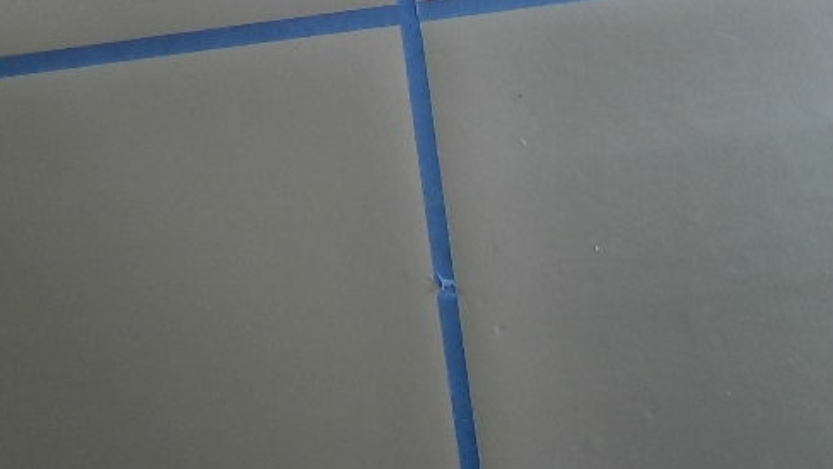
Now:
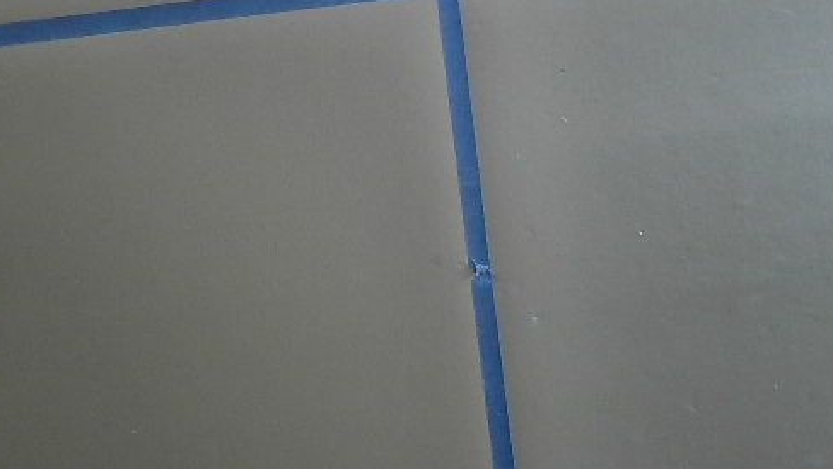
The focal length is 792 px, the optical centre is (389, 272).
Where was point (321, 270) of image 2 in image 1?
[295, 286]
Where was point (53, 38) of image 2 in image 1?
[41, 70]
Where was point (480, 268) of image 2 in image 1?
[445, 283]
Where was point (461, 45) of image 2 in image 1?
[425, 72]
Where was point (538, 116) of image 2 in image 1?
[498, 139]
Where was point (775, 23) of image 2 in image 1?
[721, 48]
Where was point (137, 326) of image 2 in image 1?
[121, 341]
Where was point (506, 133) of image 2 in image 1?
[468, 155]
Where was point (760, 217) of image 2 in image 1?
[711, 231]
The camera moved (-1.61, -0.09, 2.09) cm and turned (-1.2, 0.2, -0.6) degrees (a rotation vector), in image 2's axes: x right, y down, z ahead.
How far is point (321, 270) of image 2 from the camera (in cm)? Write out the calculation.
Match in image 1: (295, 286)
Lens distortion: small
Corrected for the turn = (295, 286) rotated by (1.2, -0.2, 0.6) degrees = (292, 268)
Shift in x = 292 − 321 = -29 px
Pixels from centre = 292 − 389 = -97 px
Depth = (focal length × move right − pixels from centre × move ahead) / shift = (792 × (-1.61) − (-97) × 2.09) / (-29) = (-1275.12 − (-202.73)) / (-29) = -1072.39 / (-29) = 37.0 cm
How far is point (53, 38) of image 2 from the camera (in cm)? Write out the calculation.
Match in image 1: (41, 70)
Lens distortion: small
Corrected for the turn = (41, 70) rotated by (1.2, -0.2, 0.6) degrees = (38, 48)
Shift in x = 38 − 53 = -15 px
Pixels from centre = 38 − 389 = -351 px
Depth = (focal length × move right − pixels from centre × move ahead) / shift = (792 × (-1.61) − (-351) × 2.09) / (-15) = (-1275.12 − (-733.59)) / (-15) = -541.53 / (-15) = 36.1 cm
